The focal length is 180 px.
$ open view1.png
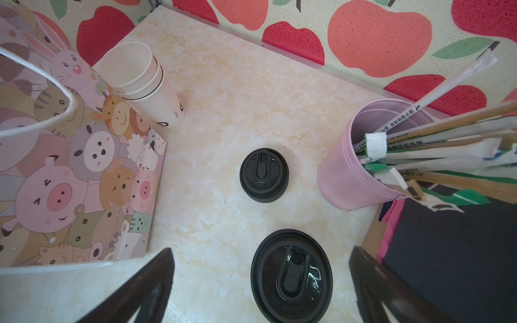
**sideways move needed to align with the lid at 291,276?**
Right by 0.032 meters.

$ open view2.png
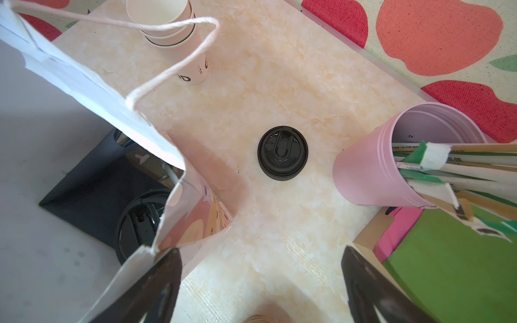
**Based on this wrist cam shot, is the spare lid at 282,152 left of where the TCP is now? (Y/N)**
N.

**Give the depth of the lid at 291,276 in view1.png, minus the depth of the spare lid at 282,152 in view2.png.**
-0.118 meters.

